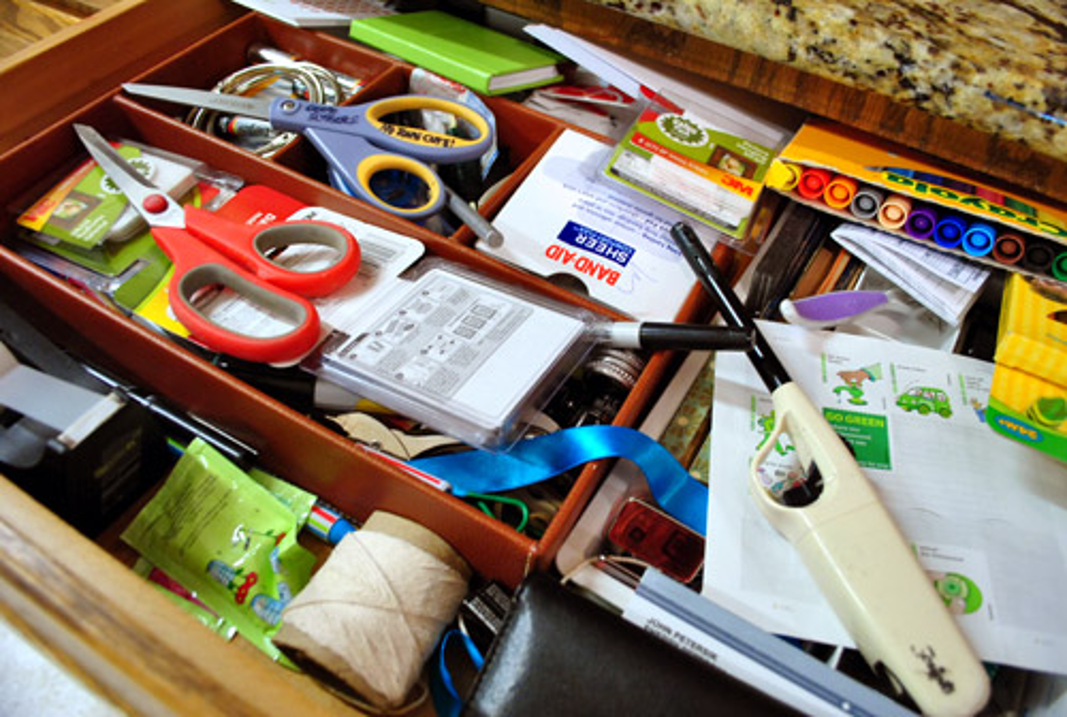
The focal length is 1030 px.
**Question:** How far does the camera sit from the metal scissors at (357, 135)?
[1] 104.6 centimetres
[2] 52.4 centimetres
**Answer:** 2

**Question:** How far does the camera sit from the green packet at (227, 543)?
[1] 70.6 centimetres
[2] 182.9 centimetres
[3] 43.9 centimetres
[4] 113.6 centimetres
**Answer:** 3

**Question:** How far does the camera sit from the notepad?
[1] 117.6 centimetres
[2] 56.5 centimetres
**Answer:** 2

